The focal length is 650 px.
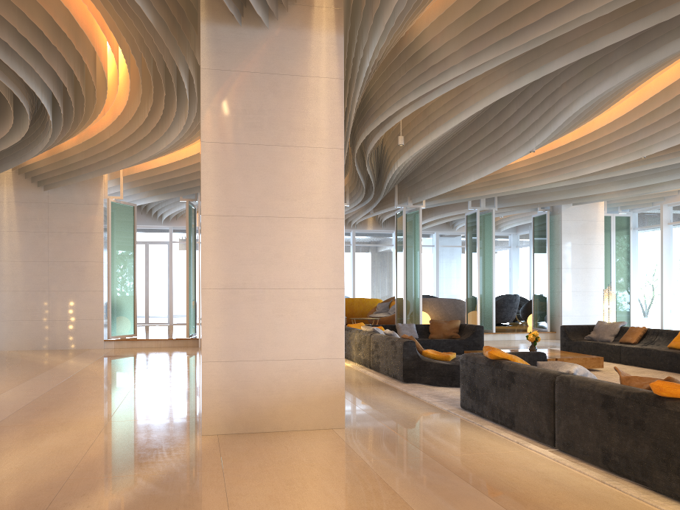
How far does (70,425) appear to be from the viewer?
5.99m

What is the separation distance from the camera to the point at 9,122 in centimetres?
955

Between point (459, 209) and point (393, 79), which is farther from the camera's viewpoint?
point (459, 209)

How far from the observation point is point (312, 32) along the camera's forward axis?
591 cm

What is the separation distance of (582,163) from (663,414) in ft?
31.4

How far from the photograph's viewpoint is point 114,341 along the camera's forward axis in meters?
14.8

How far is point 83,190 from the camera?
14806 mm

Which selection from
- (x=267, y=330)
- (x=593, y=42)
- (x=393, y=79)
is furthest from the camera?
(x=393, y=79)

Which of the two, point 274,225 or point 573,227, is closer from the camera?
point 274,225

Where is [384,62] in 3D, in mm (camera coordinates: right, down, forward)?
(546, -2328, 8050)

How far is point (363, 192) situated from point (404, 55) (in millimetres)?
7945

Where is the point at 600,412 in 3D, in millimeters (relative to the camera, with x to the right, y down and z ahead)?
(1739, 1050, 4272)

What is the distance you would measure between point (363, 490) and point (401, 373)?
474 cm

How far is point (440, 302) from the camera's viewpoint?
62.9ft

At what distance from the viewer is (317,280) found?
5785 millimetres

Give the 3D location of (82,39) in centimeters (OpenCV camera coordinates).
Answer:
(-285, -239, 747)

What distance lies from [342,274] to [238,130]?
1.54 metres

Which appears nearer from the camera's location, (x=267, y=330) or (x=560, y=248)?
(x=267, y=330)

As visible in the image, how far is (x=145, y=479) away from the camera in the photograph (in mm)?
4179

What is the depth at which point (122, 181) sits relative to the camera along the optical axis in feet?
49.8

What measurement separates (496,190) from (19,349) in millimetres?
11162

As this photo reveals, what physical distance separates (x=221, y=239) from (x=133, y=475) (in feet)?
6.97

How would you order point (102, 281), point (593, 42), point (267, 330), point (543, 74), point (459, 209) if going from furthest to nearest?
point (459, 209)
point (102, 281)
point (543, 74)
point (593, 42)
point (267, 330)
